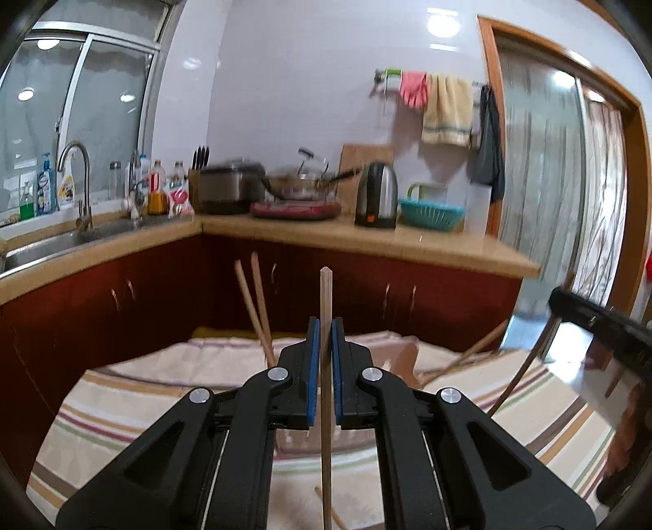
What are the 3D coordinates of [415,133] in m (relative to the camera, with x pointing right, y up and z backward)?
(0.428, 0.626, -1.042)

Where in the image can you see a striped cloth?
(122, 404)

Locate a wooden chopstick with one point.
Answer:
(326, 294)

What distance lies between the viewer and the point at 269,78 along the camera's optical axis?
1.18 metres

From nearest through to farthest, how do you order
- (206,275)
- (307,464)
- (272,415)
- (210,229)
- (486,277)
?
(272,415) → (307,464) → (486,277) → (210,229) → (206,275)

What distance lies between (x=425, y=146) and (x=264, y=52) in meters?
1.16

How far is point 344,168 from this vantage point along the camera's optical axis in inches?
46.03

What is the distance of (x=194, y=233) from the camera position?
32.34 inches

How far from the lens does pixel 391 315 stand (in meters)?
0.72

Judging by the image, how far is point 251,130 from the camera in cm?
129.9

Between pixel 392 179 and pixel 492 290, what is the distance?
0.48 meters

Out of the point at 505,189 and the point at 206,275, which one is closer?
the point at 206,275

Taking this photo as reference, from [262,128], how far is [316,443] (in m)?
1.48

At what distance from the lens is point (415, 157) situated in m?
1.08

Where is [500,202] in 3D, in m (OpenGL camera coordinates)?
(0.822, 0.291, -0.956)

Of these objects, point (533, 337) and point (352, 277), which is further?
point (533, 337)

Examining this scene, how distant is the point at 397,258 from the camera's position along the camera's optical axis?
2.168ft

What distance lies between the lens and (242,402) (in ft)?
0.21

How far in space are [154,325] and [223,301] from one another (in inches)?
12.12
